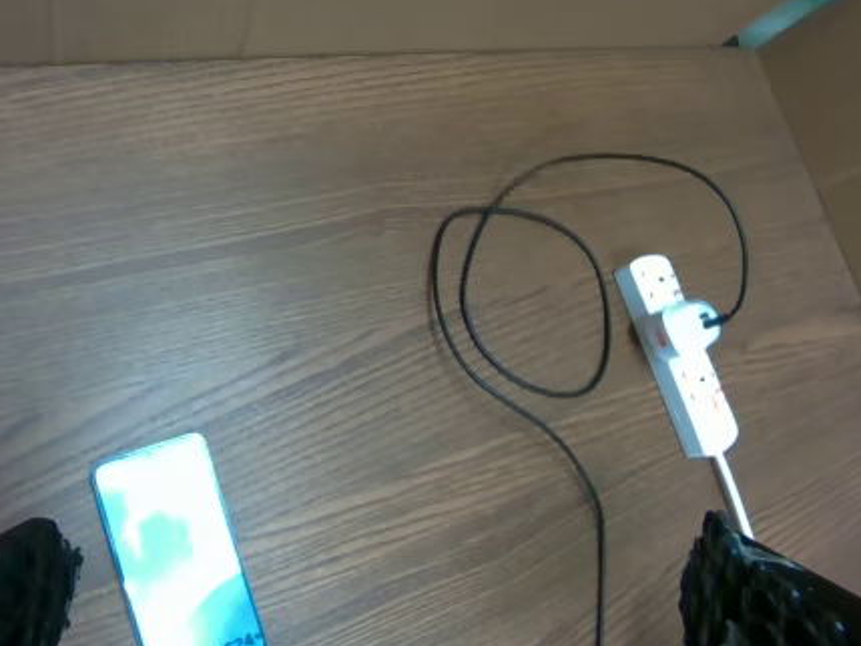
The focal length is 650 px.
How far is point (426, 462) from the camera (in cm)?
54.0
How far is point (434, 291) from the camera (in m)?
0.585
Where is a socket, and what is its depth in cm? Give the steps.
Pixel: (687, 376)
Edges: (638, 260), (717, 455)
Span in the image = sqrt((717 - 638)**2 + (455 - 260)**2) = 210 px
Real span ~ 21.0 cm
Depth = focal length * real span / span in the image = 650 * 21.0 / 210 = 65.0 cm
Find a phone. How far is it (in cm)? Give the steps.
Pixel: (191, 604)
Edges: (121, 582), (234, 547)
Span in the image = sqrt((234 - 121)**2 + (582 - 547)**2) = 118 px
Real span ~ 7.4 cm
Depth = focal length * real span / span in the image = 650 * 7.4 / 118 = 40.8 cm
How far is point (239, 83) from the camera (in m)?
0.558
